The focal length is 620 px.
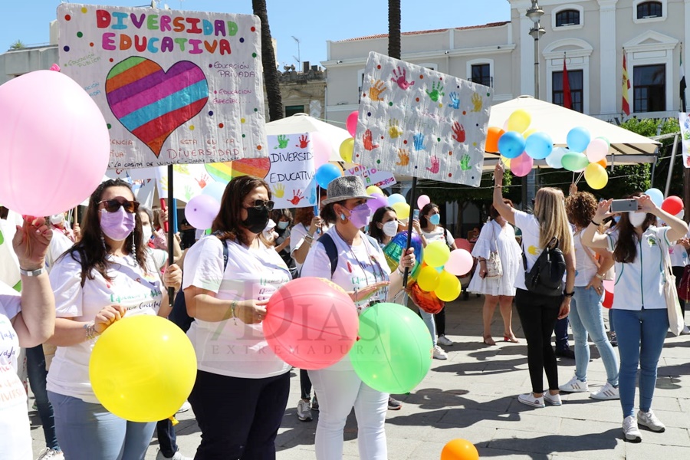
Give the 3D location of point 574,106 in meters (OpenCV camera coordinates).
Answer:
(10.77, -5.77, 29.11)

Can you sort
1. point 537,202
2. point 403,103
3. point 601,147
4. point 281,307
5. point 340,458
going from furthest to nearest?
point 601,147 → point 537,202 → point 403,103 → point 340,458 → point 281,307

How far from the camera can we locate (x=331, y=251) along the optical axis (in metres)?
3.35

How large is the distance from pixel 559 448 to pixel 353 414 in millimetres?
1668

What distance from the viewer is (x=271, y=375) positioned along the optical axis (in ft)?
9.65

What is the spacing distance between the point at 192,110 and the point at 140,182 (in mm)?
5613

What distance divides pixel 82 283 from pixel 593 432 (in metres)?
3.86

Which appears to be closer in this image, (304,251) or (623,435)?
(623,435)

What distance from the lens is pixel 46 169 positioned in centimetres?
210

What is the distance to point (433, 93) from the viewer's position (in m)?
4.29

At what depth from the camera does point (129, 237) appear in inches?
115

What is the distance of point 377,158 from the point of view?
13.0 feet

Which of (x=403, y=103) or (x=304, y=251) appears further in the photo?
(x=304, y=251)

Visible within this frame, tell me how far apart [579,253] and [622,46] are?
2633cm

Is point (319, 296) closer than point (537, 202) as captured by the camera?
Yes

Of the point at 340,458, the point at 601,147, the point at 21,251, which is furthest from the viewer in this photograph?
the point at 601,147

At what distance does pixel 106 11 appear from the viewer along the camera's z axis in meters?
2.96

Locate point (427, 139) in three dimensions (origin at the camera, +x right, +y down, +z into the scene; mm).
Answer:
(563, -620, 4238)

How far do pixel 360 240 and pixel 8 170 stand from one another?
1.96 meters

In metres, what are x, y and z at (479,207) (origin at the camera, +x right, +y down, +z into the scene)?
(6.01, -1.01, 27.73)

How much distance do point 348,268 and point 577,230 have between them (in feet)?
11.6

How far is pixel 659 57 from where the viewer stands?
2823 cm

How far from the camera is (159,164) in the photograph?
3029mm
